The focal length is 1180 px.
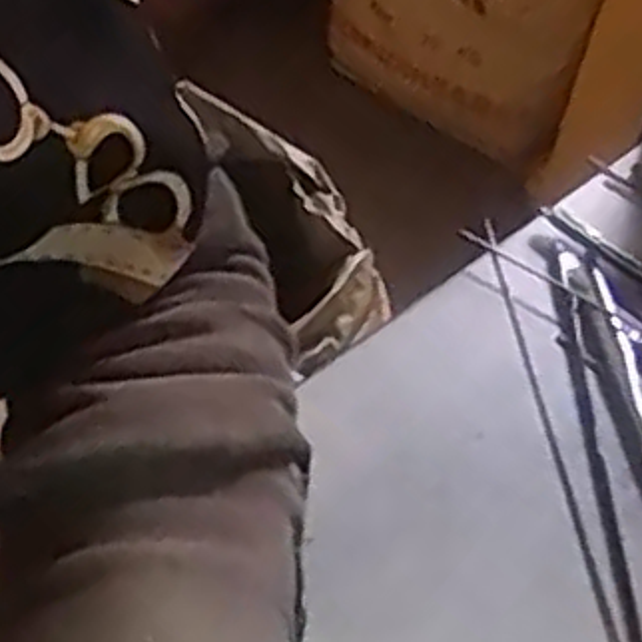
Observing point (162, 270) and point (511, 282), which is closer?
point (162, 270)

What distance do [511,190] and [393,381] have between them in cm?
125.2

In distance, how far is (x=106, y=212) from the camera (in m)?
0.25

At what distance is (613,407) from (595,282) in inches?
2.13

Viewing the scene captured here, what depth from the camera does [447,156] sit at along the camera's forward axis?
5.389 ft

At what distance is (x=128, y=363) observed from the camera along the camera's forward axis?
0.803 feet

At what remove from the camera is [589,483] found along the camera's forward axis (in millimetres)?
367

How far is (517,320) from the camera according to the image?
412mm

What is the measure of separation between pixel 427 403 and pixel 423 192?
1.34m

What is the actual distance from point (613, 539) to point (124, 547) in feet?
0.60

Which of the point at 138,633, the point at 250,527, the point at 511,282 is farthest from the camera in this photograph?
the point at 511,282

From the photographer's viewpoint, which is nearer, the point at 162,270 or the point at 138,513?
the point at 138,513

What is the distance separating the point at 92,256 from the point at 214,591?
0.08 m

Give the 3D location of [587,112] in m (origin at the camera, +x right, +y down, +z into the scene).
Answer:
(0.324, -0.254, 1.430)

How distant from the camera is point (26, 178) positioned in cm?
22.2

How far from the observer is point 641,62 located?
1330 millimetres

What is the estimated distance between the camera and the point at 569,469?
14.60 inches

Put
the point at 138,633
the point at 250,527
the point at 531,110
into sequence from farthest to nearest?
1. the point at 531,110
2. the point at 250,527
3. the point at 138,633

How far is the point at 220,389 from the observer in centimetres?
24.3

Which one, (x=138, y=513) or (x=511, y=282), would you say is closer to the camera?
(x=138, y=513)

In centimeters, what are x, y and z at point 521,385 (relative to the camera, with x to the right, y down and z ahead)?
(6.5, 2.1, 39.0)

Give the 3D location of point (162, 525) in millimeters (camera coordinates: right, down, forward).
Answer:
(-30, 38, 224)

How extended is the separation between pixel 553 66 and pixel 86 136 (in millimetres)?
1272
